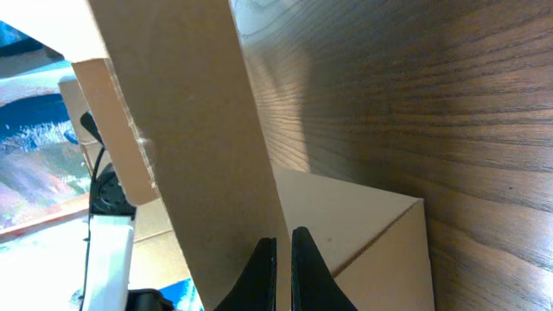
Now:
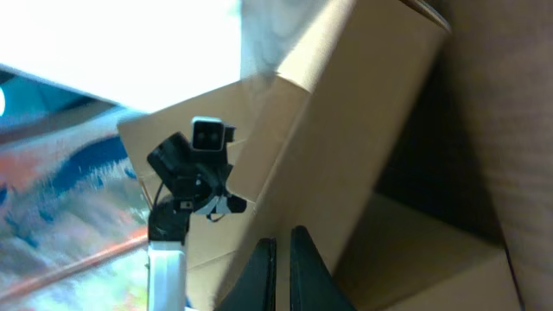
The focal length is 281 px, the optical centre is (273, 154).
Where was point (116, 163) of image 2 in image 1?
[54, 126]
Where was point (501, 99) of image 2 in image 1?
[446, 58]
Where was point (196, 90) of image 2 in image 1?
hidden
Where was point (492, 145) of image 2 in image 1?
[435, 96]
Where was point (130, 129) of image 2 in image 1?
[75, 90]
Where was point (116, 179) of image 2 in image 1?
[53, 143]
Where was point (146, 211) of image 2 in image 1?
[87, 180]
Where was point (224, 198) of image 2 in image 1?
hidden
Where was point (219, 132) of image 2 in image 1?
moved
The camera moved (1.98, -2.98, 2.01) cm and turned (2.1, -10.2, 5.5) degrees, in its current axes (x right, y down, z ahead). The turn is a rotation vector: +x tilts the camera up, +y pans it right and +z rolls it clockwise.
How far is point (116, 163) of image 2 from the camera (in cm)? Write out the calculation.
In image 1: (54, 126)
Lens distortion: small
Without the rotation = (54, 126) rotated by (-2.1, 10.2, -5.5) degrees = (125, 155)
Shift in x = 125 − 116 = 9 px, too small to triangulate
Depth ≈ 103.8 cm
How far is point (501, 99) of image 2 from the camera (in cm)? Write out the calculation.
In image 1: (446, 58)
Lens distortion: small
Without the rotation = (446, 58) rotated by (-2.1, 10.2, -5.5) degrees = (510, 36)
Shift in y = 36 − 99 = -63 px
Pixels from centre = 36 − 154 = -118 px
Depth = (focal length × move down − pixels from centre × move ahead) / shift = (281 × (-2.98) − (-118) × 2.01) / (-63) = (-837.38 − (-237.18)) / (-63) = -600.2 / (-63) = 9.5 cm
